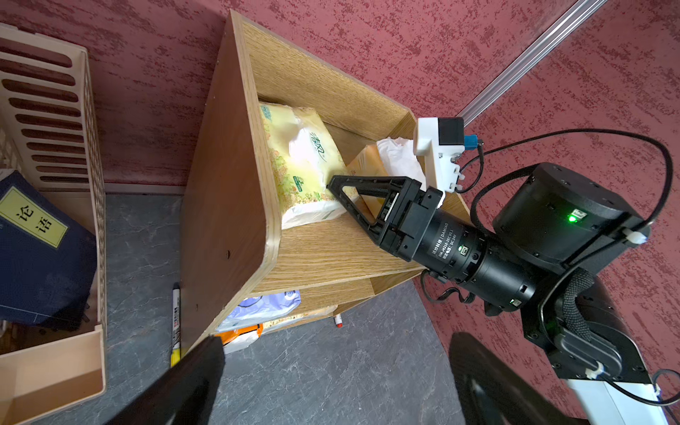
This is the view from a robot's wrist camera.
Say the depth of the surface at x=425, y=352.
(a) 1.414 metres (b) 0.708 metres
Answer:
(b)
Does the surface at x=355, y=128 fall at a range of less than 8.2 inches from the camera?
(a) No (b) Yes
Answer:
(a)
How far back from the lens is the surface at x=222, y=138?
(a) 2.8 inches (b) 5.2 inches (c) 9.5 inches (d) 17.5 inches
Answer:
(c)
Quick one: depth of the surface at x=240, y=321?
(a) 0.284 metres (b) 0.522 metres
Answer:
(a)
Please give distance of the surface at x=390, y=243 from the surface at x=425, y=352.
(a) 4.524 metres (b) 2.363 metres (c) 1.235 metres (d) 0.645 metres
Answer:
(d)
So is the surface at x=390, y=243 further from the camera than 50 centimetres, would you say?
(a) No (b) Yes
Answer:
(a)
